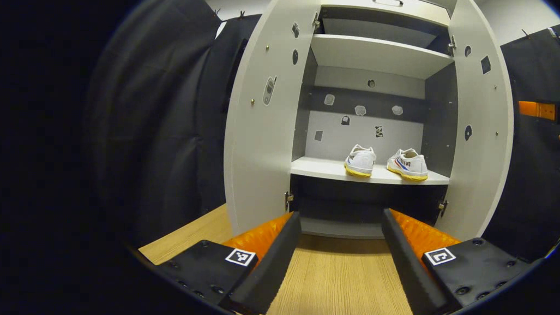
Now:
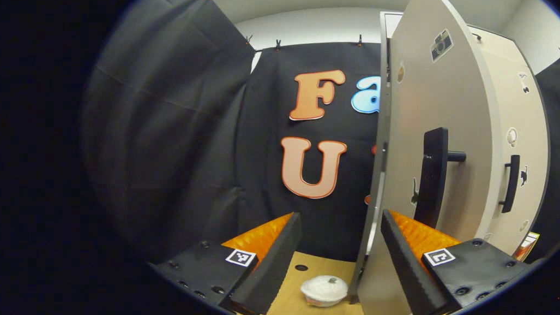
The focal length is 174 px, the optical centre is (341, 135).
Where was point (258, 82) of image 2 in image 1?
[220, 47]
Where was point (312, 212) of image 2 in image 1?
hidden
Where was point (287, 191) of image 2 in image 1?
hidden
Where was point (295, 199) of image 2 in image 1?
hidden
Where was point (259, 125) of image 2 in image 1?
[217, 82]
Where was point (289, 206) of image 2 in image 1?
hidden
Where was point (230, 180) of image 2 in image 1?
[191, 131]
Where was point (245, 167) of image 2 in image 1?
[203, 119]
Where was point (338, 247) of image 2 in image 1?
hidden
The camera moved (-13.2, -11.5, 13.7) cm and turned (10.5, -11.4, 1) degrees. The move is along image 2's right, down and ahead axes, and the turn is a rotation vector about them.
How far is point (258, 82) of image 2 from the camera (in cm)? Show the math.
Same point in image 1: (220, 47)
Lens distortion: too large to triangulate
Depth by eye ≈ 85.9 cm
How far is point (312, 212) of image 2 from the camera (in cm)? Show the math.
Same point in image 1: hidden, so can't triangulate
Depth by eye ≈ 76.0 cm
